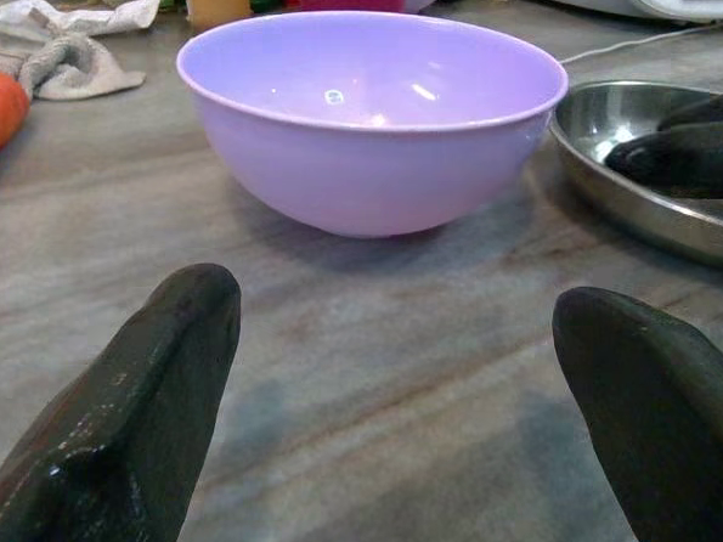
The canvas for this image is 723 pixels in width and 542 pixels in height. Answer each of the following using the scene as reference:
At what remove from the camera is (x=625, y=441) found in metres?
0.078

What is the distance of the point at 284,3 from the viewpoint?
506 millimetres

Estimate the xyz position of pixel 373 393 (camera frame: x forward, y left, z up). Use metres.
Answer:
(0.138, -0.004, -0.034)

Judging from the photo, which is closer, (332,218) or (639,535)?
(639,535)

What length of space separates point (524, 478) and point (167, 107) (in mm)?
284

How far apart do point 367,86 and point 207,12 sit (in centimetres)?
22.3

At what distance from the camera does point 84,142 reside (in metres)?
0.257

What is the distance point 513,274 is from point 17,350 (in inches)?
6.46

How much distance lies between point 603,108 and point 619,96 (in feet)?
0.040

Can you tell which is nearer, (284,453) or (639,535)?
(639,535)

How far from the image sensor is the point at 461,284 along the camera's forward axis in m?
0.176

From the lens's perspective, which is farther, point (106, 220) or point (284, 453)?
point (106, 220)

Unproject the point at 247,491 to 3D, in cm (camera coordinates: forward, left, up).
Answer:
(11.5, 2.7, -5.2)

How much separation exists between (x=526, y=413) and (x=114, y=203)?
18.3cm

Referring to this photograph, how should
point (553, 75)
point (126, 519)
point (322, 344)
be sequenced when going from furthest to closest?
point (553, 75) → point (322, 344) → point (126, 519)

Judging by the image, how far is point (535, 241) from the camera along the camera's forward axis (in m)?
0.198

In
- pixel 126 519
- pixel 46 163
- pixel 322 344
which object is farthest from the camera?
pixel 46 163

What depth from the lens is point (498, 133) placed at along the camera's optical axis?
5.43 inches

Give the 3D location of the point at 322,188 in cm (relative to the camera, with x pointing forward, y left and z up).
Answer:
(15.1, 1.2, 2.5)

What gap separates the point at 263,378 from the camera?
0.461 ft

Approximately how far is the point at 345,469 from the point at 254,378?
38 mm

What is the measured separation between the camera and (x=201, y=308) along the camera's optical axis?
8.0cm

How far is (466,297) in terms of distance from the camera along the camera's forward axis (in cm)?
17.1
